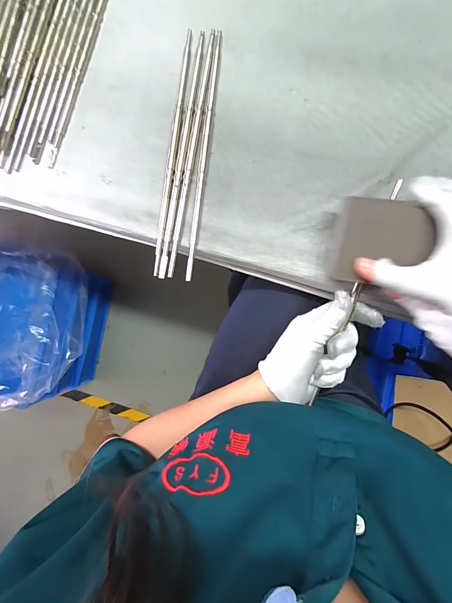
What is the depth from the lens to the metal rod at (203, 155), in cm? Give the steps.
Edge pixels: (220, 31), (188, 281)
Actual size parallel to the image plane ~ 26.1 cm
Size in pixels = sqrt((220 - 188)**2 + (281 - 31)**2) = 252 px
Focal length ~ 290 px
Depth = focal length * actual size / size in pixels = 290 * 26.1 / 252 = 30.0 cm
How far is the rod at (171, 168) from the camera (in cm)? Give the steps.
Edge pixels: (192, 31), (154, 276)
Actual size parallel to the image plane ~ 25.9 cm
Size in pixels = sqrt((192 - 154)**2 + (276 - 31)**2) = 248 px
Depth = focal length * actual size / size in pixels = 290 * 25.9 / 248 = 30.3 cm
